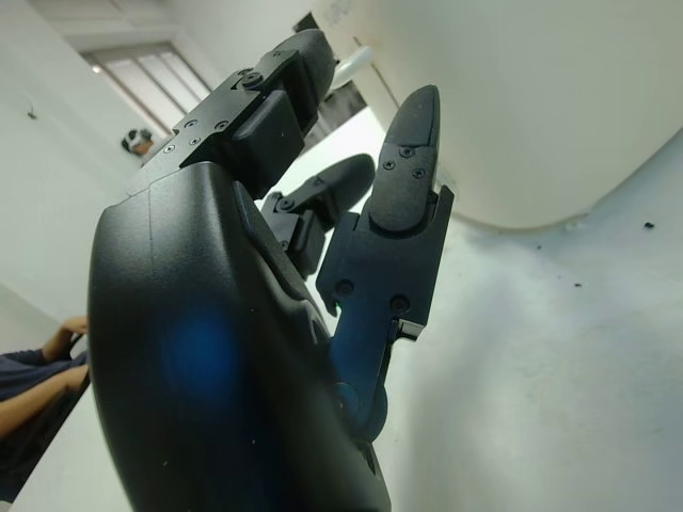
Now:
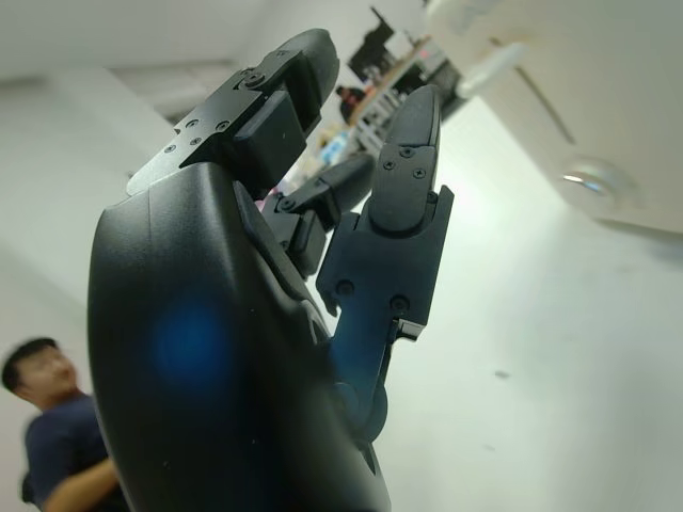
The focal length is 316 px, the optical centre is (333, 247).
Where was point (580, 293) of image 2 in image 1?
hidden
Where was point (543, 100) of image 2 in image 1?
[395, 101]
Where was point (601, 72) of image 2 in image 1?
[425, 83]
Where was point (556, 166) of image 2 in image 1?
hidden
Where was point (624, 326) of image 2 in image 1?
[442, 296]
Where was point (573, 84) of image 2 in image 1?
[410, 91]
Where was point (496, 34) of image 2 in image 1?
[357, 34]
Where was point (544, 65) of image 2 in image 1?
[390, 70]
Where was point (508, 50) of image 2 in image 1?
[363, 51]
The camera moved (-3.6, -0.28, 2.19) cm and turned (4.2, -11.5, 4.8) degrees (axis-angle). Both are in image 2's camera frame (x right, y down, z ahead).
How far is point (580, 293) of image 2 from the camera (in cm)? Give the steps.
Same point in image 1: hidden, so can't triangulate
Estimated depth ≈ 18.1 cm
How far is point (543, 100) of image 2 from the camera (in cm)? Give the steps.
Same point in image 1: (395, 101)
Lens distortion: small
Corrected for the turn = (395, 101) rotated by (-4.2, 11.5, -4.8) degrees = (449, 113)
Shift in x = 449 - 543 = -94 px
Pixels from centre = 449 - 333 = 116 px
Depth = (focal length × move right - pixels from centre × move ahead) / shift = (316 × (-3.6) - 116 × 2.19) / (-94) = (-1137.6 - 254.04) / (-94) = -1391.64 / (-94) = 14.8 cm
